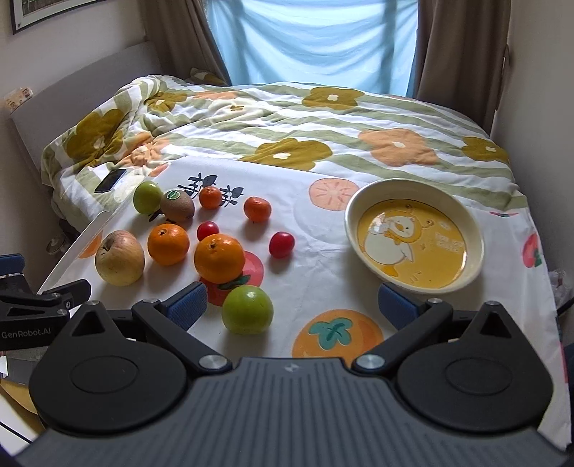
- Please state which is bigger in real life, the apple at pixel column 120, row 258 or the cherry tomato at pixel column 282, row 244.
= apple
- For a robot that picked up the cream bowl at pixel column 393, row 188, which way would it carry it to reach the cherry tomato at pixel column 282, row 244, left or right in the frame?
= left
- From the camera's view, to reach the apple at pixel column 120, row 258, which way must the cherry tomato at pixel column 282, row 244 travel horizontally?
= left
